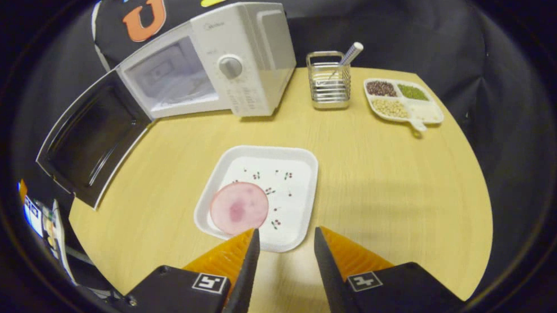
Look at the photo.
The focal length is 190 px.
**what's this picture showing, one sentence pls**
A gripper's two fingers reach over a light wooden table holding a white microwave, a white plate with a round pink slice on it, a wire basket and a divided dish.

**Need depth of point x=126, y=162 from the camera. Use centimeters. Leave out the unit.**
36.1

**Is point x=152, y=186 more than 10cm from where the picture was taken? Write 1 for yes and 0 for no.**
1

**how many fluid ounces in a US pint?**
There are 16 US fluid ounces in a US pint.

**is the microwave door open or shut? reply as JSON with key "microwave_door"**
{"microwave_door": "open"}

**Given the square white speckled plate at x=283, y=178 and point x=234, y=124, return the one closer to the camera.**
square white speckled plate at x=283, y=178

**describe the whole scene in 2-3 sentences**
A light wood table with a rounded edge stands against dark fabric, with a white microwave at the back left, a metal wire basket near the back and a divided white dish of small grains or beans to the right. A white square plate with a round pink slice and scattered dark bits sits near the middle. Two gripper fingers with orange inner faces and square markers come in from the bottom.

